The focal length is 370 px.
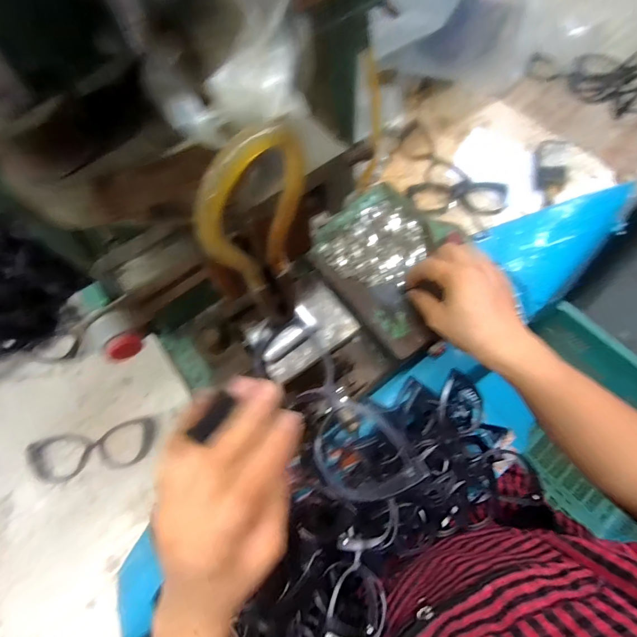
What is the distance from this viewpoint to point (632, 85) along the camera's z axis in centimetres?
83.0

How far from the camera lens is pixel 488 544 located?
12.93 inches

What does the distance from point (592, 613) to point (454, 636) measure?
3.27 inches

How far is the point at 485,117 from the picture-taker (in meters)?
0.749

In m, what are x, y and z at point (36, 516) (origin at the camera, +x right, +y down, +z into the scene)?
(-0.331, 0.232, 0.429)

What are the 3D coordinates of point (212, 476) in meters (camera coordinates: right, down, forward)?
(-0.059, 0.088, 0.204)

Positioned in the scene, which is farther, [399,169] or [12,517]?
[399,169]

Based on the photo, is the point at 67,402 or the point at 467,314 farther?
the point at 67,402

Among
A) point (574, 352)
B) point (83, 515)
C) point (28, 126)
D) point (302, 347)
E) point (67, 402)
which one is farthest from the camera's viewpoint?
point (574, 352)

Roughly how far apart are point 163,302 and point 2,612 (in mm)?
448

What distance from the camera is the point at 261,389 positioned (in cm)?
23.6

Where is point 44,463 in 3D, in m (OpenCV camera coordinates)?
(-0.335, 0.177, 0.447)

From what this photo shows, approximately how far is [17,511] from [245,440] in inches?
16.18

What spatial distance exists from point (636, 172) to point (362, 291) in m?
0.751

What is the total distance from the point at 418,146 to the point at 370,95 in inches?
11.89

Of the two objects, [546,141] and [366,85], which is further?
[546,141]

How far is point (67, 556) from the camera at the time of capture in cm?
41.0

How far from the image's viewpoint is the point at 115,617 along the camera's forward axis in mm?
381

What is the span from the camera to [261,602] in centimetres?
35.9

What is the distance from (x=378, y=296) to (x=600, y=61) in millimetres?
938

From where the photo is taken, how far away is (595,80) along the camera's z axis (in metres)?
0.890

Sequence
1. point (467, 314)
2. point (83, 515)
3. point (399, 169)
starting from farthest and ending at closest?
point (399, 169) → point (83, 515) → point (467, 314)

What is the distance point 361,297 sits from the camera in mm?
424
